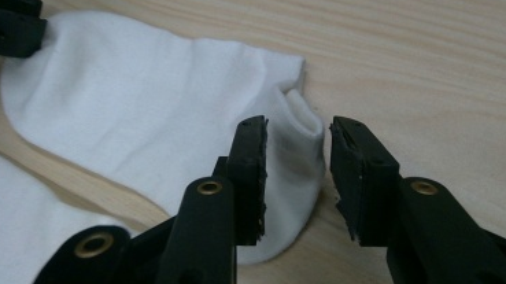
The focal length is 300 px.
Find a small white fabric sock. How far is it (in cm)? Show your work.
Position in the image: (130, 98)
Opposite edges: (129, 187), (214, 40)
Apparent size = √((214 − 129)² + (187 − 40)²) = 170 px
Actual size ≈ 8.0 cm
Depth = focal length × actual size / apparent size = 300 × 8.0 / 170 = 14.1 cm
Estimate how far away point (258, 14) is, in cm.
16.7
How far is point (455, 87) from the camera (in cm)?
13.1
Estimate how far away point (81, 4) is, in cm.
19.2
